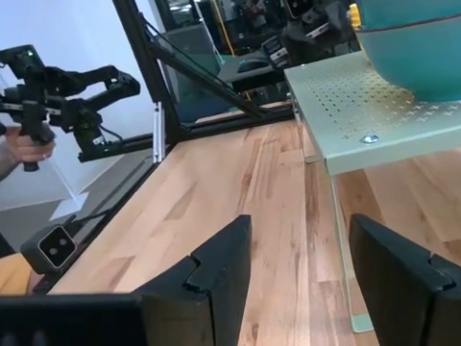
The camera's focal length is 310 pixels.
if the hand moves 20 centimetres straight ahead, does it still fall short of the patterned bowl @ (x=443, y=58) no
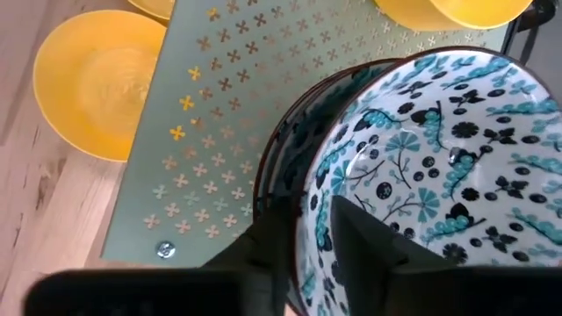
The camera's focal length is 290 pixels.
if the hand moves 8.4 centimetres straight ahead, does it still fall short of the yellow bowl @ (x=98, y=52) yes
